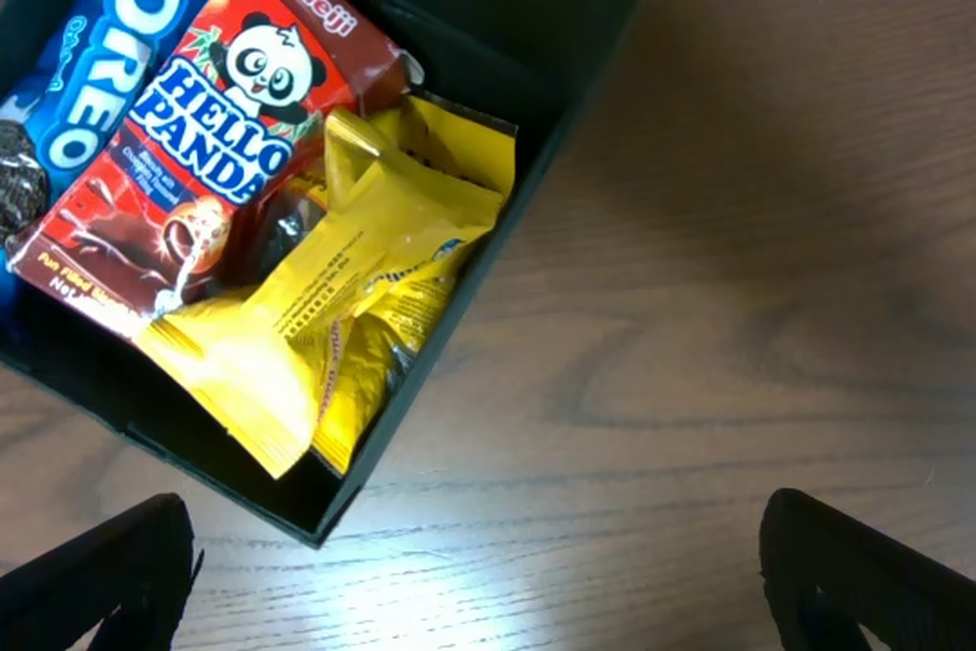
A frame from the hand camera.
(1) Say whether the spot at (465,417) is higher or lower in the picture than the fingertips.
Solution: higher
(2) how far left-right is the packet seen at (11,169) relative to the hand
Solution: left by 157 millimeters
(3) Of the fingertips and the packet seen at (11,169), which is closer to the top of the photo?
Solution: the packet seen at (11,169)
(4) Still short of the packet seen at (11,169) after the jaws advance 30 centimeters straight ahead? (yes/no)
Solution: no
